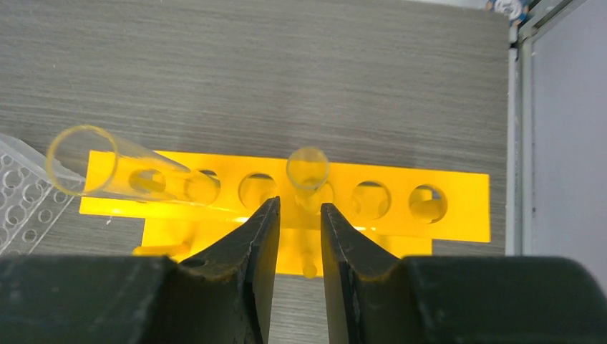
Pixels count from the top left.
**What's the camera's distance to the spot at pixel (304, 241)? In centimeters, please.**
Somewhere near 23.8 cm.

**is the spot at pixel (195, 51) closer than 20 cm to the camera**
no

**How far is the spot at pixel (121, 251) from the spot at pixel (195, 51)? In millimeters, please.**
Approximately 186 mm.

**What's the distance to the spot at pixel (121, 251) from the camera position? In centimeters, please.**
Maybe 25.3 cm.

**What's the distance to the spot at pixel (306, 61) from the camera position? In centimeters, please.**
It's roughly 28.5 cm from the lens.

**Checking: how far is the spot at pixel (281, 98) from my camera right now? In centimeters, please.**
27.8 cm or so.

